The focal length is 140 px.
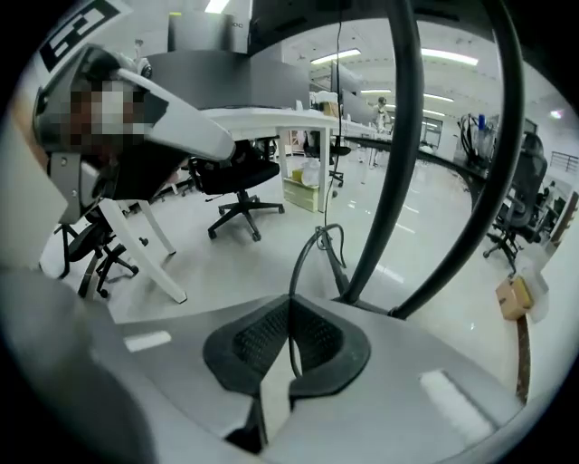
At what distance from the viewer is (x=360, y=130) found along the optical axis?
107.3 cm

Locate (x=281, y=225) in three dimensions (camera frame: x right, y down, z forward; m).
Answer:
(-0.083, -0.032, 1.054)

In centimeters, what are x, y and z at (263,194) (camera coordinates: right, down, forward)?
(-33.7, -40.8, 154.8)

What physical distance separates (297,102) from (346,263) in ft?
2.958

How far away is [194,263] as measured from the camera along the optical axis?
0.763 metres

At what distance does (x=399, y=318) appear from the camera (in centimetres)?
34.3

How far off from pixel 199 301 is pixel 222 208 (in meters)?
0.871

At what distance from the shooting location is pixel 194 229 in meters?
1.069

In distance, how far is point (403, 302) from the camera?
1.684 feet

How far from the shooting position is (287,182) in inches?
49.59

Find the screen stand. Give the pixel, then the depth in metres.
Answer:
(400, 180), 0.194 metres

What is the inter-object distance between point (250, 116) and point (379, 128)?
3.060 m

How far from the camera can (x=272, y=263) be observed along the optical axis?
2.500 ft

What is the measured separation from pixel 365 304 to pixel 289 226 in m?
0.740

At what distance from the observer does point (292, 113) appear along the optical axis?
545 millimetres

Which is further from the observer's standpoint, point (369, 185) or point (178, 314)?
point (369, 185)

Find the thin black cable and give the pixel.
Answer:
(299,260)

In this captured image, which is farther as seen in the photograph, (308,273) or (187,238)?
(187,238)

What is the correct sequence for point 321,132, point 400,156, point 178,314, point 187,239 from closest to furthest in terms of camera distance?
point 400,156 < point 178,314 < point 321,132 < point 187,239
